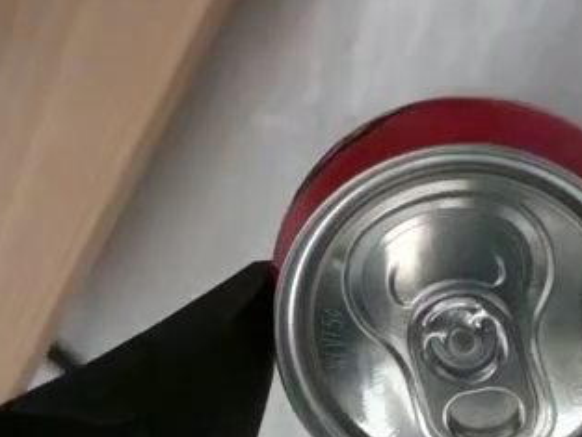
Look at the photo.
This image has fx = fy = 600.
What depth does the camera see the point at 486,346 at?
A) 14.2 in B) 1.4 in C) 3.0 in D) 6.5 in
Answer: C
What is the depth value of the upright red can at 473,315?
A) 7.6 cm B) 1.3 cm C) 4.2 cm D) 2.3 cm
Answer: A
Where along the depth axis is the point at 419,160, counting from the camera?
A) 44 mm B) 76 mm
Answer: B
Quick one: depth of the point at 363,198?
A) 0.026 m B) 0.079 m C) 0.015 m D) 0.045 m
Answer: B
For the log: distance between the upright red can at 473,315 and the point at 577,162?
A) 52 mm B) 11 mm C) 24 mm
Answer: C
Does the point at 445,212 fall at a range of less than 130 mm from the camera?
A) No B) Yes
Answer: B
